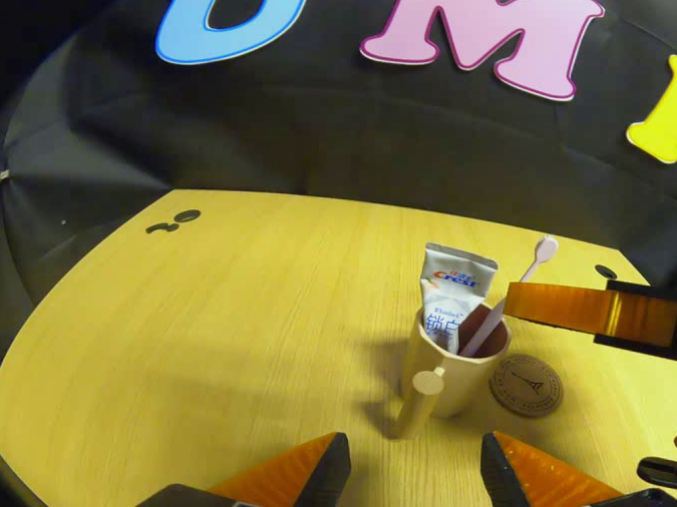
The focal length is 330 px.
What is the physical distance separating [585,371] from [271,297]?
0.41 meters

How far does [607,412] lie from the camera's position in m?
0.22

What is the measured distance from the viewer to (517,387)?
10.58 inches

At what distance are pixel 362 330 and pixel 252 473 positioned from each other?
260 mm

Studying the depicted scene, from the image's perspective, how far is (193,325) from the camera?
0.34 metres

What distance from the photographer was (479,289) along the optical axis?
22.0cm

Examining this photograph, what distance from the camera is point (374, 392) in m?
0.27

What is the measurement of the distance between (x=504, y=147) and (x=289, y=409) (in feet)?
1.79

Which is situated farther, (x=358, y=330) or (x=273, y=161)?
(x=273, y=161)

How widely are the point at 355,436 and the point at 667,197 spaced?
77.6 cm

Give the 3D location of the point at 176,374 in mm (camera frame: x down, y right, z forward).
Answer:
(128, -178, 283)

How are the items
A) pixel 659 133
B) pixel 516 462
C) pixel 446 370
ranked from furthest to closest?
pixel 659 133
pixel 446 370
pixel 516 462

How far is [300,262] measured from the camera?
1.490 feet

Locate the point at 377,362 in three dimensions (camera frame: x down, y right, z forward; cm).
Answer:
(12.4, 3.7, 30.6)

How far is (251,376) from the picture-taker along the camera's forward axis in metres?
0.29

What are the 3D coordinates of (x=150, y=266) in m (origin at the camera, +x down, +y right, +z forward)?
(0.008, -0.295, 0.440)

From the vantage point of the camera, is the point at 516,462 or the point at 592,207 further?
the point at 592,207

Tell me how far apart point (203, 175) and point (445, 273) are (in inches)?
23.54

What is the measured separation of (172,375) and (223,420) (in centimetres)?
8.3

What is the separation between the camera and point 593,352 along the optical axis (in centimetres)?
30.3

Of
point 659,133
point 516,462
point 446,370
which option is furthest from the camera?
point 659,133

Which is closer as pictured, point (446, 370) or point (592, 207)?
point (446, 370)

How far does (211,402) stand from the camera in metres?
0.26
